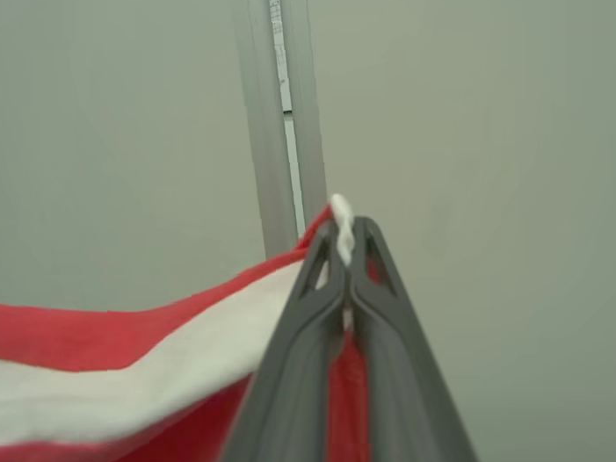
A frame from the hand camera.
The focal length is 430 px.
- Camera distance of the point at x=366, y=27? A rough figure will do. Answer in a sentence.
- The point at x=366, y=27 lies at roughly 17 inches from the camera.
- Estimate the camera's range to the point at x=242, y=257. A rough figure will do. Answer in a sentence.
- The estimated depth of the point at x=242, y=257 from the camera is 20 inches.
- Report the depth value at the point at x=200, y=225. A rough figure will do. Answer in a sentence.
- The point at x=200, y=225 lies at roughly 20 inches from the camera.
